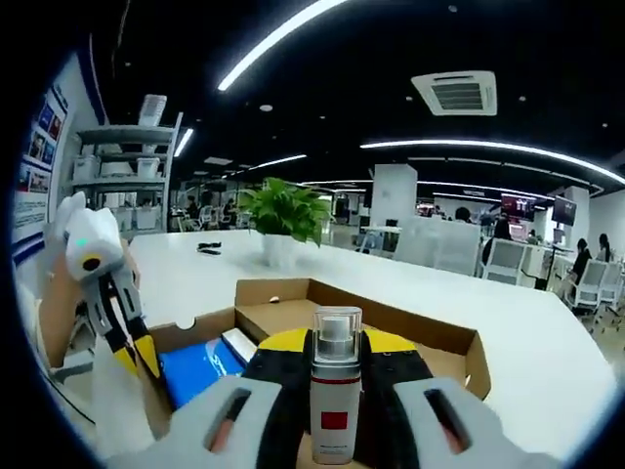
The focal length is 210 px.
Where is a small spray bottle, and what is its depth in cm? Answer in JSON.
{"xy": [335, 410], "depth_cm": 8.9}
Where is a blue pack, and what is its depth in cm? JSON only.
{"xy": [200, 367], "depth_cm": 15.7}
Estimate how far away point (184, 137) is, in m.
2.943
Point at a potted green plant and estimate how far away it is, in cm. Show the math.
Position in the image: (278, 210)
Edges: (270, 178), (302, 241)
Apparent size = √((302 − 270)² + (241 − 178)²) = 71 px
Real size ≈ 26.0 cm
Distance from the camera = focal length × real size ÷ apparent size = 210 × 26.0 ÷ 71 = 76.9 cm
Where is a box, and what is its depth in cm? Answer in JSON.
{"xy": [400, 315], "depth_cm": 27.2}
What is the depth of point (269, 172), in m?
5.257
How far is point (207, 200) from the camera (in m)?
4.824
